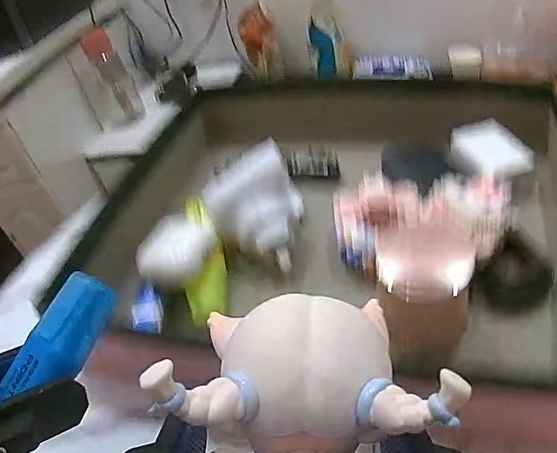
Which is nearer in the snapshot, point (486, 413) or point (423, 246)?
point (486, 413)

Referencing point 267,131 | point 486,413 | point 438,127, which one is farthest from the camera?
point 267,131

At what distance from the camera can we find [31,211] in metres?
1.095

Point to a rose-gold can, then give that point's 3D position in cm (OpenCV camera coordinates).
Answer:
(427,292), at (6.0, 2.6, 18.5)

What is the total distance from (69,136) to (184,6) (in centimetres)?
45.8

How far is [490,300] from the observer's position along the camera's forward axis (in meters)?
0.227

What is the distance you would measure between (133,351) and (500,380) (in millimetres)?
162

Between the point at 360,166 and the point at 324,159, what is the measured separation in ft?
0.091

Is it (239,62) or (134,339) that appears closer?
(134,339)

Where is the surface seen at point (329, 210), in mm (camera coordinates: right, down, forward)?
(34, -11, 313)

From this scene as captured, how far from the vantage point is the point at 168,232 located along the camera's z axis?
275 mm

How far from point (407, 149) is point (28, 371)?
27.3cm

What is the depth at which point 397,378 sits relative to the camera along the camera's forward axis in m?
0.161

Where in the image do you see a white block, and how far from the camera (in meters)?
(489, 145), 0.292 meters

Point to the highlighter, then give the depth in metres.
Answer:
[67, 331], 0.150 metres

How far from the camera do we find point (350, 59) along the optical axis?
1.121 metres

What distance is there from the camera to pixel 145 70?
4.320ft

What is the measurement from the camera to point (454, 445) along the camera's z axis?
185 millimetres

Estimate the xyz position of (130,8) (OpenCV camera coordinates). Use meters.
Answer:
(-0.418, -0.630, 1.220)

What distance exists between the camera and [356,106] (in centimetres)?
34.9
